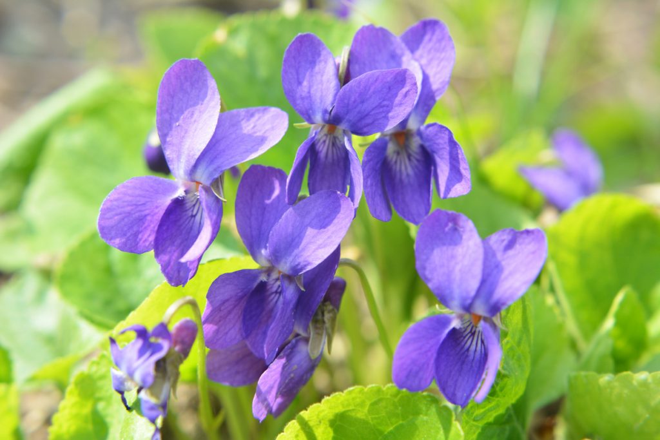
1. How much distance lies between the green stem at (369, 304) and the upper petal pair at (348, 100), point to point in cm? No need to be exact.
It comes to 2cm.
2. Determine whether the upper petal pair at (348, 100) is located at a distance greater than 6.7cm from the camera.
yes
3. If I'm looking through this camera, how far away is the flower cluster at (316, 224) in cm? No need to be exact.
I'd say 11cm.
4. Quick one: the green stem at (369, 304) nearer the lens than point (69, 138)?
yes
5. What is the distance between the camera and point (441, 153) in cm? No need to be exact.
Estimated at 11cm.
